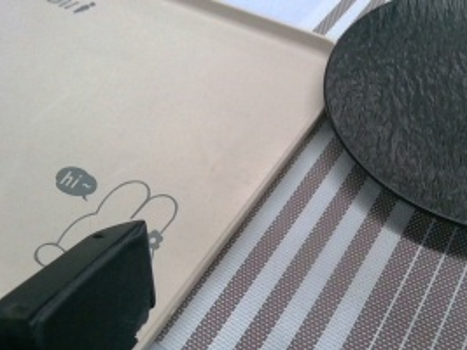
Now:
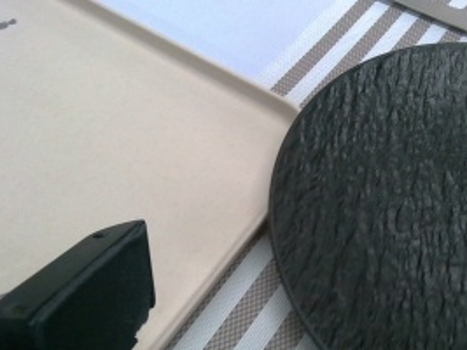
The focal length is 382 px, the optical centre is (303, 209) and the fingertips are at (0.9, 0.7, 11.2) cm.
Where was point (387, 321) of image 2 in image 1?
[427, 168]
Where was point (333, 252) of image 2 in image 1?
[379, 125]
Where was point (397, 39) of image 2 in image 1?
out of view
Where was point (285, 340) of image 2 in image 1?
[345, 196]
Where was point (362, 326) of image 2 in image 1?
[410, 175]
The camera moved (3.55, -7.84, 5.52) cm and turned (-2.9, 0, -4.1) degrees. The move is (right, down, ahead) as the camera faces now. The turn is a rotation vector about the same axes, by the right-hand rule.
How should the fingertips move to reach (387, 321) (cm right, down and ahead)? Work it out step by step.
Same point in image 1: (427, 168)
Lens distortion: small
Corrected for the turn = (427, 168) rotated by (2.9, 0, 4.1) degrees = (431, 157)
Shift in y = 157 - 321 = -164 px
Pixels from centre = 157 - 209 = -52 px
Depth = (focal length * move down - pixels from centre * move ahead) / shift = (382 * (-7.84) - (-52) * 5.52) / (-164) = (-2994.88 - (-287.04)) / (-164) = -2707.84 / (-164) = 16.5 cm
Right of the camera = (x - centre x) * depth / focal length = (387 - 303) * 16.5 / 382 = 3.6 cm
Down from the camera = (y - centre y) * depth / focal length = (321 - 209) * 16.5 / 382 = 4.8 cm
From the fingertips = (right, down, depth) - fingertips = (3.6, 4.8, 16.5) - (0.9, 0.7, 11.2) = (2.7, 4.1, 5.3) cm
Is that point where the fingertips would close? no
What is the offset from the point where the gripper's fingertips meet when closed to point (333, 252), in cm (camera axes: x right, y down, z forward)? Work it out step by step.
Same point in image 1: (379, 125)
Lens distortion: small
Corrected for the turn = (379, 125) rotated by (2.9, 0, 4.1) degrees = (387, 110)
Shift in y = 110 - 252 = -142 px
Pixels from centre = 110 - 209 = -99 px
Depth = (focal length * move down - pixels from centre * move ahead) / shift = (382 * (-7.84) - (-99) * 5.52) / (-142) = (-2994.88 - (-546.48)) / (-142) = -2448.4 / (-142) = 17.2 cm
Right of the camera = (x - centre x) * depth / focal length = (333 - 303) * 17.2 / 382 = 1.4 cm
Down from the camera = (y - centre y) * depth / focal length = (252 - 209) * 17.2 / 382 = 1.9 cm
From the fingertips = (right, down, depth) - fingertips = (1.4, 1.9, 17.2) - (0.9, 0.7, 11.2) = (0.5, 1.2, 6.0) cm
Is that point where the fingertips would close? no
